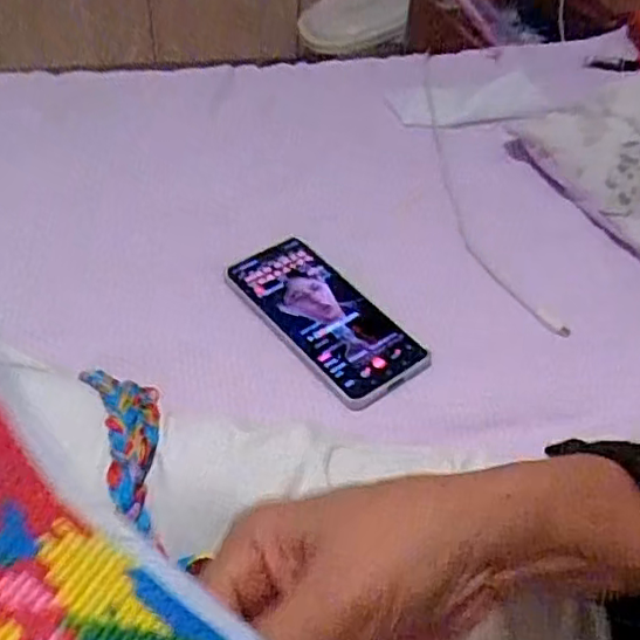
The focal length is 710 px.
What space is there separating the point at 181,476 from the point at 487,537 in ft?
0.565

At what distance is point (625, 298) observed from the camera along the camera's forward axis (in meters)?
0.587

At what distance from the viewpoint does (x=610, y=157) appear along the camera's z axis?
656mm

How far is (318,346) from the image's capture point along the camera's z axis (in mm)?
521

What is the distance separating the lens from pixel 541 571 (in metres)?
0.249

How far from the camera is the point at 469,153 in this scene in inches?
28.92

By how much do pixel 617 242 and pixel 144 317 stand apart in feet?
1.337

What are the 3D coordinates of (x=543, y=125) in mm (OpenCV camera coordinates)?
(234, -203, 745)

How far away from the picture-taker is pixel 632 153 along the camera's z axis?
2.139ft

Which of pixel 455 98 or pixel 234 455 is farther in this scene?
pixel 455 98

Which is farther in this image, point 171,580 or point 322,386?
point 322,386

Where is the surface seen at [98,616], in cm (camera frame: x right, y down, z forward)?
(-5.4, 7.3, 17.7)

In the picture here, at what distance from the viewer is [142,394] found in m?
0.397

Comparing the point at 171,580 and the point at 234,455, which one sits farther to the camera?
the point at 234,455

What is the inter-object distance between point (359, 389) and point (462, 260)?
0.584 ft

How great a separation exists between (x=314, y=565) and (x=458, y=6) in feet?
4.642

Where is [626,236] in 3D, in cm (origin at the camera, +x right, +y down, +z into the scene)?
(27.1, -7.3, 62.6)

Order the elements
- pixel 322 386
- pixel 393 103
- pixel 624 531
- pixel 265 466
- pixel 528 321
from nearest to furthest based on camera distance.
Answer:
pixel 624 531, pixel 265 466, pixel 322 386, pixel 528 321, pixel 393 103

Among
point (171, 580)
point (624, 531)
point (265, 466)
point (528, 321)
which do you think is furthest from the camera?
point (528, 321)

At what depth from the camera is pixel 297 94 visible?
0.791 m

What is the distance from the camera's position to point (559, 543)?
0.825 ft

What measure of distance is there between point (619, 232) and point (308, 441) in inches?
15.87

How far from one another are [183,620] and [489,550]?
10.0 cm
